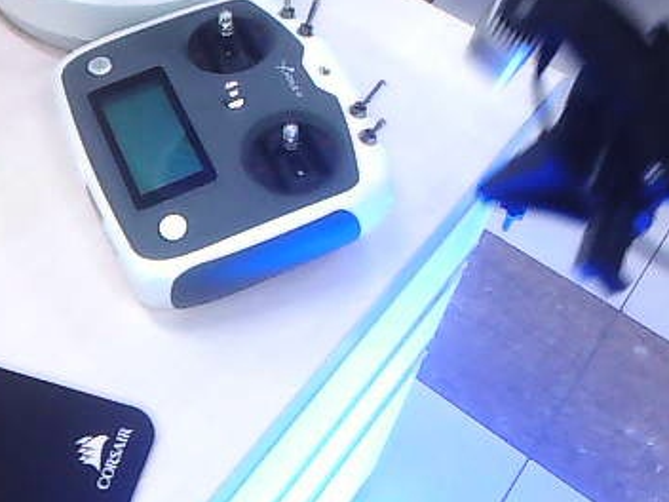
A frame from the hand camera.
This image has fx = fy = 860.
Operator: 20 centimetres wide hole, the white-and-navy controller at column 230, row 154 pass or not
Robot: Yes
Operator: What's the camera depth reading for the white-and-navy controller at column 230, row 154? Roughly is fine. Don't use digits.
Robot: Forty-four centimetres
